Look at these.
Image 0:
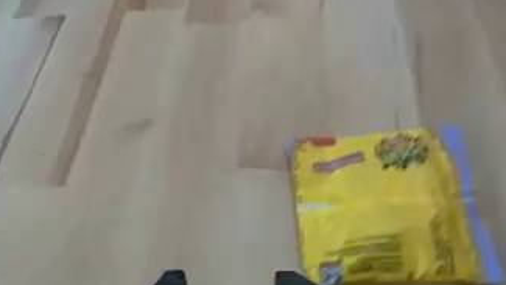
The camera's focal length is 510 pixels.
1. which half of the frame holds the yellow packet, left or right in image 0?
right
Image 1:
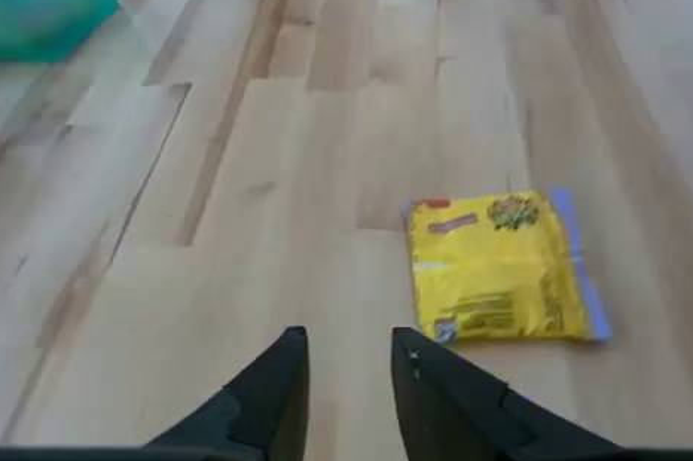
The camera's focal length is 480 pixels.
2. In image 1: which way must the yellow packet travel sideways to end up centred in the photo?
left
